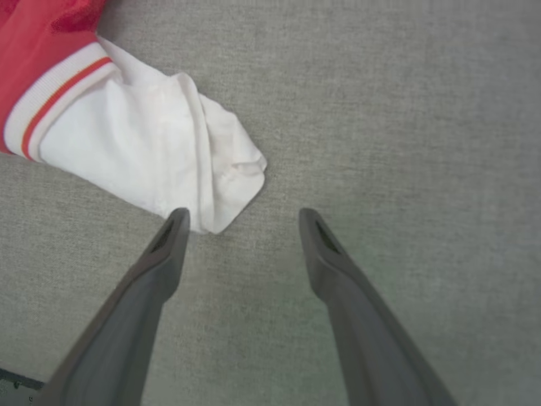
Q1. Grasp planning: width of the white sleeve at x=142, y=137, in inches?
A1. 2.5 in

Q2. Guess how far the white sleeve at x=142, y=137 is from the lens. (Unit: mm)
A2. 122 mm

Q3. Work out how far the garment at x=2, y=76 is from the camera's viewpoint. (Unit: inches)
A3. 4.7 in

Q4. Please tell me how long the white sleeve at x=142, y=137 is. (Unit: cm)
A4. 9.1 cm

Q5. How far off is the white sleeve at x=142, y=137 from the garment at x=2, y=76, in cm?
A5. 7.1 cm

